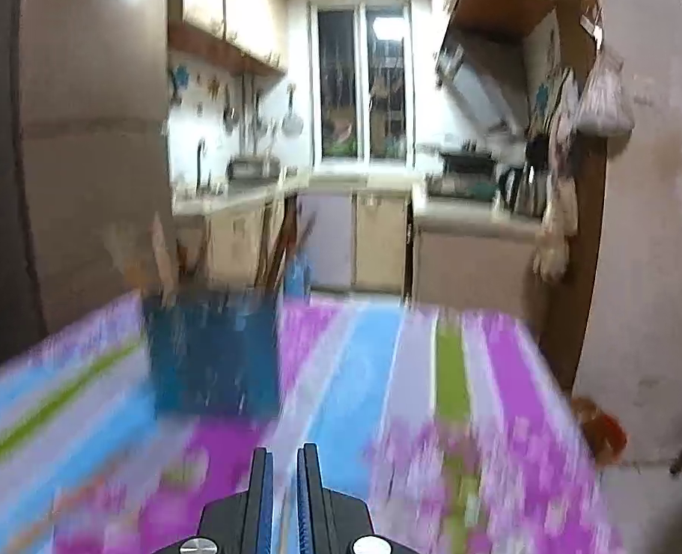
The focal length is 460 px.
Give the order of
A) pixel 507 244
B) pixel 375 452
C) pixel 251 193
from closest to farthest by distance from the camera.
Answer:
pixel 375 452 < pixel 507 244 < pixel 251 193

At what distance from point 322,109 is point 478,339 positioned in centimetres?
322.5

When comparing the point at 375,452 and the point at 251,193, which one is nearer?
the point at 375,452

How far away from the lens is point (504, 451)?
420mm

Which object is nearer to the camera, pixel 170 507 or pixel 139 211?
pixel 170 507

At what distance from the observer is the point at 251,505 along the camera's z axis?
0.09m

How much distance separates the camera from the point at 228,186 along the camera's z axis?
300.7cm

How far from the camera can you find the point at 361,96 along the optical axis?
348.4cm

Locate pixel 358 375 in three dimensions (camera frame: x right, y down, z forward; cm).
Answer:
(2.3, 12.5, 58.2)

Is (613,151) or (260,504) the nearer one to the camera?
(260,504)

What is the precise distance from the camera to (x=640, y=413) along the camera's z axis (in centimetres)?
139.5

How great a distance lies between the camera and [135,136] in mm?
1144

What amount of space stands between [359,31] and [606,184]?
9.036 ft

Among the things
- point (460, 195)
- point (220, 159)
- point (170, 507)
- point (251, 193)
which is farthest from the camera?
point (220, 159)

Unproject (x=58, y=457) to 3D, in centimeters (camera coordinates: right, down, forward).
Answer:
(-28.8, 17.9, 38.0)

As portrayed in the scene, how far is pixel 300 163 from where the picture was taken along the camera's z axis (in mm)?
3568

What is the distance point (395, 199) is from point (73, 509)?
9.544 feet

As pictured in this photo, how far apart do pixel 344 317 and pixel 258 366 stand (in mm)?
357

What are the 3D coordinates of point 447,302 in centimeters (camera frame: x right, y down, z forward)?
(40.5, 9.1, 172.2)

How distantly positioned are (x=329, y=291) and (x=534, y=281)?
1897 mm

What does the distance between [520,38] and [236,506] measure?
2.45m

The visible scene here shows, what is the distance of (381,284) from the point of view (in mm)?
3261

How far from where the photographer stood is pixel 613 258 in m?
1.28
